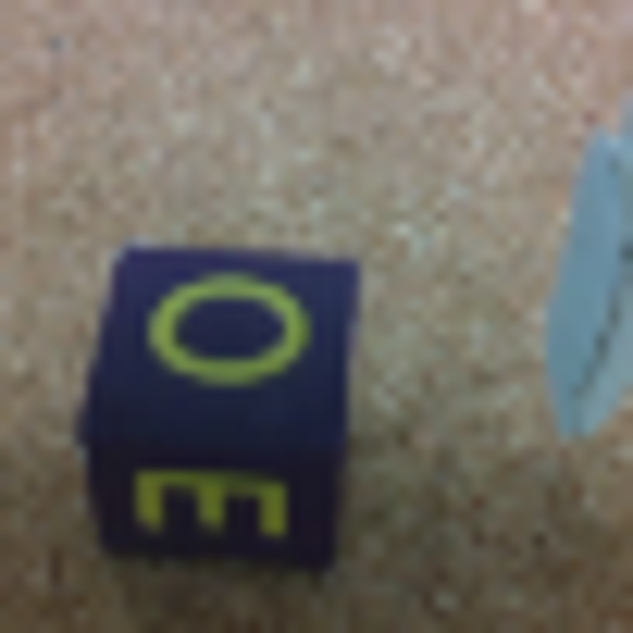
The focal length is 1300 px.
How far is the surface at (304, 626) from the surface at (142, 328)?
0.050 metres.
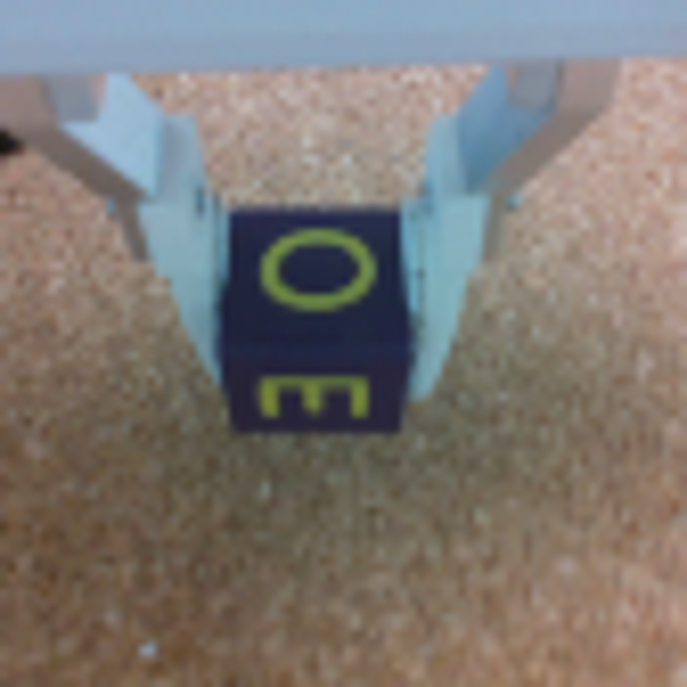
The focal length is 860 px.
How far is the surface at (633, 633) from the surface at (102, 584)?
0.120 metres.
